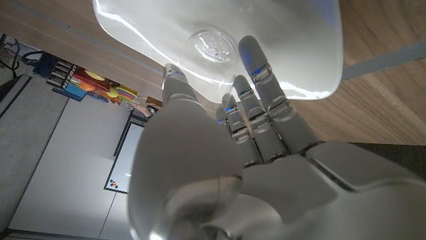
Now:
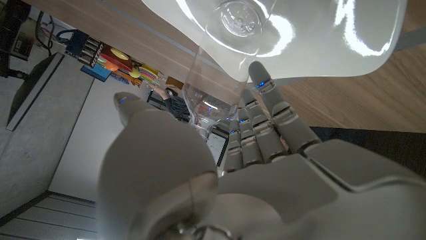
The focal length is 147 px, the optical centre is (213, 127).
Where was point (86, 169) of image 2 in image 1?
[57, 198]
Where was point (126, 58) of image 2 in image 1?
[102, 79]
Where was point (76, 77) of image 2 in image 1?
[48, 97]
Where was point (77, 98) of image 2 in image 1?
[48, 120]
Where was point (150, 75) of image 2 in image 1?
[129, 94]
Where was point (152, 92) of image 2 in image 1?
[133, 109]
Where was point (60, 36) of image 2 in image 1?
[27, 57]
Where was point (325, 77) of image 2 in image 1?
[292, 99]
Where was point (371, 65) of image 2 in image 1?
[326, 93]
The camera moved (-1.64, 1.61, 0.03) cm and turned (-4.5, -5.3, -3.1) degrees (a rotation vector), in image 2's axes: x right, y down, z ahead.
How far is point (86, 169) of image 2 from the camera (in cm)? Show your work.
Same point in image 1: (57, 198)
Lens distortion: small, but non-square pixels can throw off triangulation
Depth ≈ 196.8 cm
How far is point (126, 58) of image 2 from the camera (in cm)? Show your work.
Same point in image 1: (102, 79)
Lens distortion: small, but non-square pixels can throw off triangulation
Depth ≈ 64.6 cm
